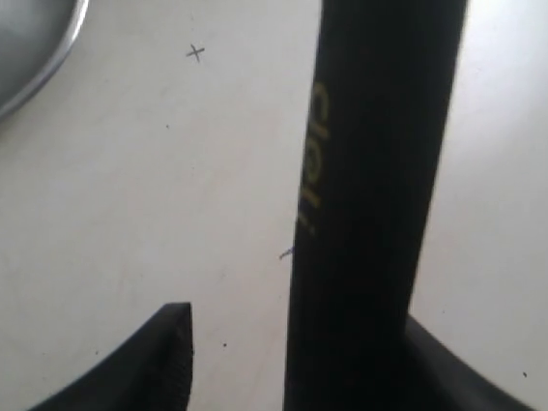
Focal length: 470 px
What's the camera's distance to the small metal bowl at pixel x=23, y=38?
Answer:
Around 0.198 meters.
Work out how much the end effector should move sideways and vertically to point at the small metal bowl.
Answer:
0.107 meters left and 0.069 meters up, roughly.
